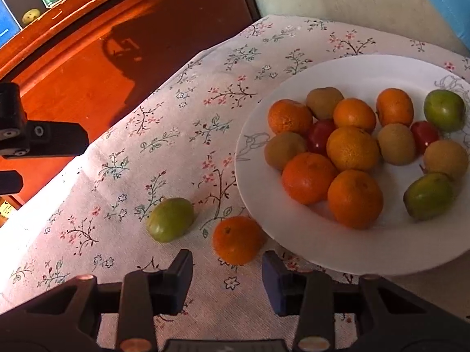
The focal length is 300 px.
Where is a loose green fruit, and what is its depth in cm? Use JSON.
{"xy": [170, 219], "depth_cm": 20.2}
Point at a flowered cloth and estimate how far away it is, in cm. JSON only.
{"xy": [156, 140], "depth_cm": 30.6}
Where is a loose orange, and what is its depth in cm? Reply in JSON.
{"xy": [237, 240], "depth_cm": 16.8}
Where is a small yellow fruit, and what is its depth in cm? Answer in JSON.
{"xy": [31, 16], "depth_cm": 33.9}
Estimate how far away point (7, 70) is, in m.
0.249
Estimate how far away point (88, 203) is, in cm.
28.0
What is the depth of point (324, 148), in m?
0.190
